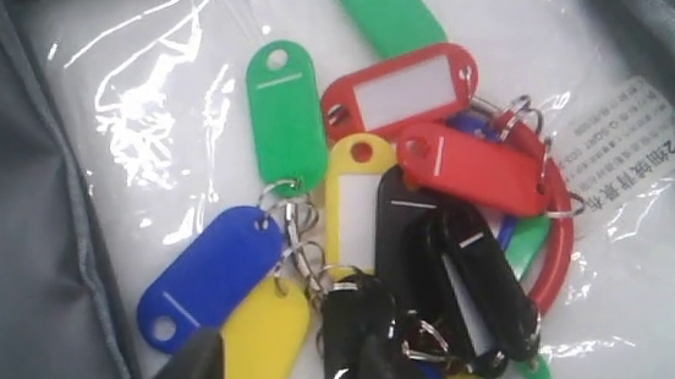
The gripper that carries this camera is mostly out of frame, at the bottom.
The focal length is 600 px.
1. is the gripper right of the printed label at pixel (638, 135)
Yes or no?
no
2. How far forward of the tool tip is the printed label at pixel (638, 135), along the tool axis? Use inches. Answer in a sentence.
The remaining forward travel before the fingers are even with the printed label at pixel (638, 135) is 2.9in.
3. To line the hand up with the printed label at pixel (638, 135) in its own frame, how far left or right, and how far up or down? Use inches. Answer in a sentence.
It's 4.0in to the right and 1.3in up in the gripper's frame.
